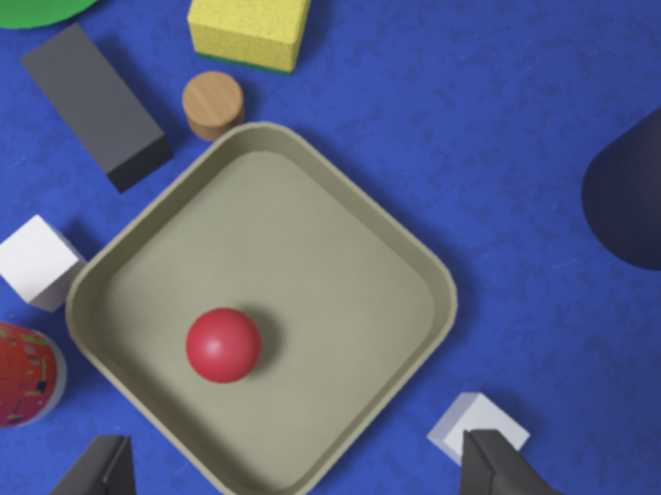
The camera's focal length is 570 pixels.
Q1. which of the block at column 468, row 418 and the spot at pixel column 393, row 110 does the camera see from farther away
a) the spot at pixel column 393, row 110 b) the block at column 468, row 418
A1. a) the spot at pixel column 393, row 110

Q2. Which is further off, the cylinder at column 213, row 104 or the ball at column 223, row 345?
a) the ball b) the cylinder
A2. b) the cylinder

Q3. Distance between the ball at column 223, row 345 and the block at column 468, row 418 please
a) 0.054 m b) 0.034 m c) 0.087 m d) 0.138 m
A3. d) 0.138 m

